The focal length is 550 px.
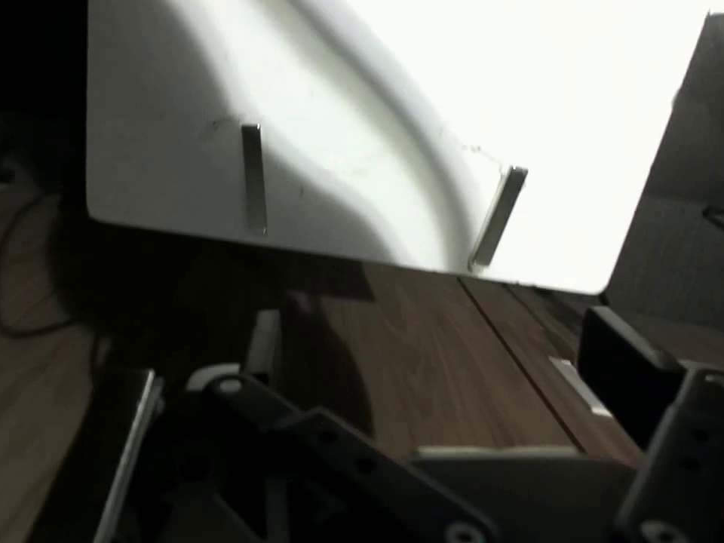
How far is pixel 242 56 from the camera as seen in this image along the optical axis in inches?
11.33

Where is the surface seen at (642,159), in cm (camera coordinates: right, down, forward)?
(14.2, -5.7, 29.0)

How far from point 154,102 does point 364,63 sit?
11.5 centimetres

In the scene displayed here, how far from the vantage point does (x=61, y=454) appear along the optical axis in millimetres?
399

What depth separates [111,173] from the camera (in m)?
0.30

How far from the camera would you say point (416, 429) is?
0.55m

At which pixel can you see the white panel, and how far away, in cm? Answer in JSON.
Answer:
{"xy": [335, 166], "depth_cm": 30.3}

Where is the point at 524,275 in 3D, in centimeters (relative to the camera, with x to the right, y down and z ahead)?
(8.9, 0.2, 30.9)

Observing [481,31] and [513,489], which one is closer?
[513,489]

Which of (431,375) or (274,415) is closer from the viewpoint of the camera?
(274,415)

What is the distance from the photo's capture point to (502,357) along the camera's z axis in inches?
30.64

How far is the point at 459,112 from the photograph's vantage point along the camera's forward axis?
290mm

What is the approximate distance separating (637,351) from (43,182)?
3.957 ft

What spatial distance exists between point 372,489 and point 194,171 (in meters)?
0.26

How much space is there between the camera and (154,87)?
291 mm

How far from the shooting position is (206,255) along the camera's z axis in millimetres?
920

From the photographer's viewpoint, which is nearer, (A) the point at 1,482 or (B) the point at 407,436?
(A) the point at 1,482

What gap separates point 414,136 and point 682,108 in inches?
6.86
